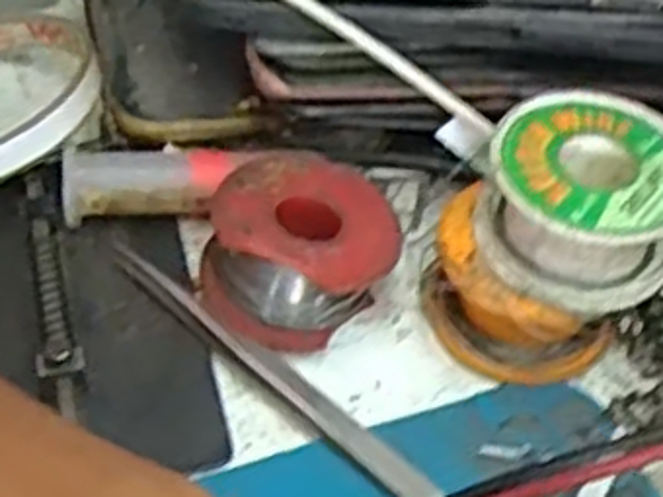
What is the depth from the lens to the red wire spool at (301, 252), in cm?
32.4
